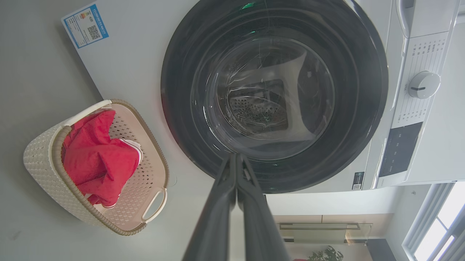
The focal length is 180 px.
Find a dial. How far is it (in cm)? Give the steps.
Pixel: (421, 85)
Opposite edges: (420, 99), (428, 71)
Span in pixels = √((428 - 420)² + (99 - 71)²) = 29 px
Physical span ≈ 5.2 cm
Distance = focal length · physical span / span in pixels = 180 · 5.2 / 29 = 32.3 cm
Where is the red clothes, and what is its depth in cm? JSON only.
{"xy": [100, 159], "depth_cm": 34.4}
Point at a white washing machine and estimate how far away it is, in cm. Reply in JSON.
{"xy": [130, 61], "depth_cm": 36.9}
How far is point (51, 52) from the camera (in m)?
0.369
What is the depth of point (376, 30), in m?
0.285
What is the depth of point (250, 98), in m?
0.441
